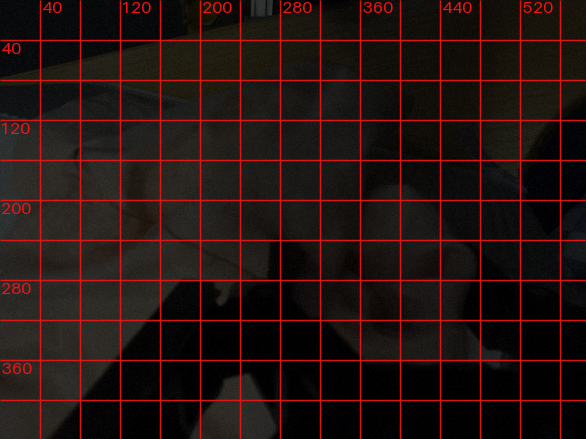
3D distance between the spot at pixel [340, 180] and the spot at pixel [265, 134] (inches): 1.5
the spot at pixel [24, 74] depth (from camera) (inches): 17.1
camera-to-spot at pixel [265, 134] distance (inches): 6.9
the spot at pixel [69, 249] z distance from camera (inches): 7.4
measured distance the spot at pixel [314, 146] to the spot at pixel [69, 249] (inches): 4.4
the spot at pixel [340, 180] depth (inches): 6.2
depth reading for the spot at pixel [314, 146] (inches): 6.3
